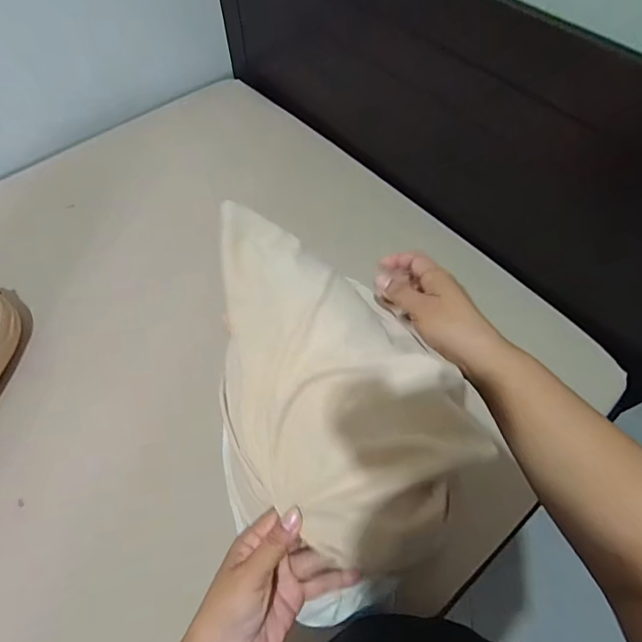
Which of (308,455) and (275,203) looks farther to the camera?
(275,203)

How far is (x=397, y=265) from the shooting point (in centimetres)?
42.3

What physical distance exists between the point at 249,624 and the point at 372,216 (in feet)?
3.932

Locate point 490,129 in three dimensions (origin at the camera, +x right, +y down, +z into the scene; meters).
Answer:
(0.374, -0.421, 0.947)

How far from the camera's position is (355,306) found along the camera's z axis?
39.0cm

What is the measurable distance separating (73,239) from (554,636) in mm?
1664

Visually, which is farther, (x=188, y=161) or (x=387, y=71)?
(x=188, y=161)

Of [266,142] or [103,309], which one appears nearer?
[103,309]

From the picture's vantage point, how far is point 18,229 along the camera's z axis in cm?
126.6

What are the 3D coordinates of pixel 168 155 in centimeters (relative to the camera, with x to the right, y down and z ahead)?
(-50.7, -54.7, 139.7)

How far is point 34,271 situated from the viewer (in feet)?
4.116

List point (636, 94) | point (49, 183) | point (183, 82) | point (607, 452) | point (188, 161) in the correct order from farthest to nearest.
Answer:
1. point (183, 82)
2. point (188, 161)
3. point (49, 183)
4. point (636, 94)
5. point (607, 452)

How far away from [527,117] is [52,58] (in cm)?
157.1

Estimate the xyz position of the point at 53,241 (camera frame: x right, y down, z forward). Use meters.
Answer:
(-0.833, -0.245, 1.290)

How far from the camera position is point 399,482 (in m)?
0.275

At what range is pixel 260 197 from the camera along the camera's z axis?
151.2 centimetres

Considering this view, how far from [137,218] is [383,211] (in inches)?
32.16

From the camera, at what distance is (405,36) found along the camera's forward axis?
967mm

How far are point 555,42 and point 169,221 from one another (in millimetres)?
1180

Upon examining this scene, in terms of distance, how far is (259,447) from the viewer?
0.351 metres

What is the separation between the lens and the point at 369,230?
1350mm

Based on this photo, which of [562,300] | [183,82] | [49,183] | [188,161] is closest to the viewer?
[562,300]
